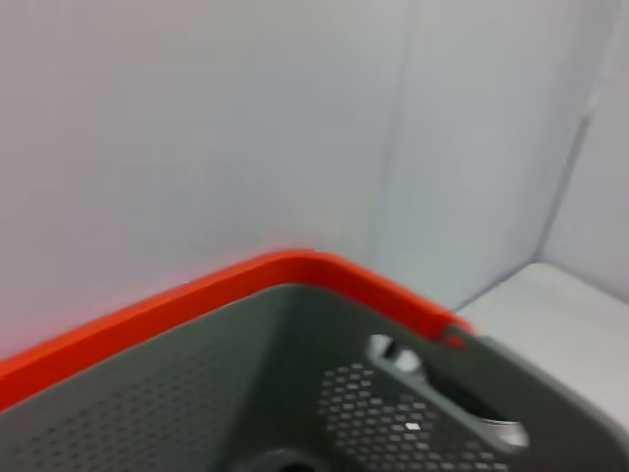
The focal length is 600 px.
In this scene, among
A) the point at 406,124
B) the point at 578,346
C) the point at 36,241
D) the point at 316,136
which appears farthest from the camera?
the point at 578,346

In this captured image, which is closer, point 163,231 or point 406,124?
point 163,231

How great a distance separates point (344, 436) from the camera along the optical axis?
18.20 inches

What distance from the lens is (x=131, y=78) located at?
30.3cm

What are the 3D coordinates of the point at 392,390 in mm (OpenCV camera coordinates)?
(60, 107, 424)

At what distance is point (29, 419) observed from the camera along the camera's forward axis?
1.054 feet

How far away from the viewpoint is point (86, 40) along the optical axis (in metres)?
0.28

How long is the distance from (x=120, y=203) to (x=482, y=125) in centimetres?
40.3

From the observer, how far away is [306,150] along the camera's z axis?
0.42 meters

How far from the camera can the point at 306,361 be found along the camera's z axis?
455mm

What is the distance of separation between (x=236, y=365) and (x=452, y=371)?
154 mm

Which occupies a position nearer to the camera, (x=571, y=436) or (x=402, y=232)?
(x=571, y=436)

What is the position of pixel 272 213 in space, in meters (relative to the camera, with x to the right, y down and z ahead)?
(-0.025, -0.018, 0.421)

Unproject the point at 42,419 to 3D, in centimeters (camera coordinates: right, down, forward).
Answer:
(-14.3, 9.7, 32.8)

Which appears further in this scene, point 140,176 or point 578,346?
point 578,346

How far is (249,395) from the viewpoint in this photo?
0.46m

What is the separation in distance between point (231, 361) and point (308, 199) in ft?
0.43

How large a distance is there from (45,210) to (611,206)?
0.69 m

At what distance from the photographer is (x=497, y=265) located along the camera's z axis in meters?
0.78

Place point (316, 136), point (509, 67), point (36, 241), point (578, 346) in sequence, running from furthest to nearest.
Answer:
point (578, 346)
point (509, 67)
point (316, 136)
point (36, 241)

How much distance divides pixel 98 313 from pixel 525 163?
1.779 ft

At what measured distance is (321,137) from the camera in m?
0.43

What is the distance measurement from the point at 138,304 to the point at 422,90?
291mm
